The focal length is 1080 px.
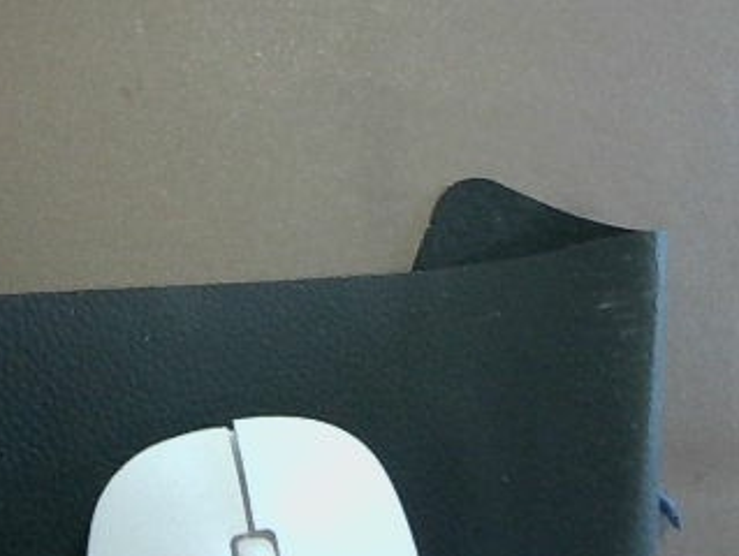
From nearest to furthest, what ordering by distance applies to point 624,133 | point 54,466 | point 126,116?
point 54,466 < point 126,116 < point 624,133

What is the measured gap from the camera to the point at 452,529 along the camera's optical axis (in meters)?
0.209

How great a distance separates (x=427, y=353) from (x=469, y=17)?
8.2 centimetres

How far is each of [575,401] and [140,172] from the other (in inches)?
3.84

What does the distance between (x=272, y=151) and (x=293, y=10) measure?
0.114 ft

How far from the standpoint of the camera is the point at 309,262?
22.3 cm

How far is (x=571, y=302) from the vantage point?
0.218 m

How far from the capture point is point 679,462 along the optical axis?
0.234m

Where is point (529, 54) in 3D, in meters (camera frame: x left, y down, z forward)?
(-0.037, -0.052, 0.250)

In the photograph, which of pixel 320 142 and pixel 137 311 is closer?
pixel 137 311

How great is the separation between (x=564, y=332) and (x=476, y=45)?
7.2 centimetres

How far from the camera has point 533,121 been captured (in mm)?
246

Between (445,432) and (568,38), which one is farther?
(568,38)

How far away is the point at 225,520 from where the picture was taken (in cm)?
18.3

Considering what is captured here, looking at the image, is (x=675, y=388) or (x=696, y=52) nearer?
(x=675, y=388)

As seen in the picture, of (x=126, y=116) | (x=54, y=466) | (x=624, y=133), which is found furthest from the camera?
(x=624, y=133)

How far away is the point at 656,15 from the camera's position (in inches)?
10.32

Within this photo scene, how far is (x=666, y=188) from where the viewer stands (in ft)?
0.821

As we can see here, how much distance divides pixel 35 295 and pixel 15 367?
0.047 feet

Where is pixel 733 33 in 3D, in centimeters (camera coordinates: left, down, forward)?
(-8.9, -6.0, 26.6)

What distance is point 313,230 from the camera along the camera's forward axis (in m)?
0.225

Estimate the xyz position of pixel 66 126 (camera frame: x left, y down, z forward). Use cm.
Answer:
(6.2, -3.1, 21.6)

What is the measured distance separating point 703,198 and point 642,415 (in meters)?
0.066
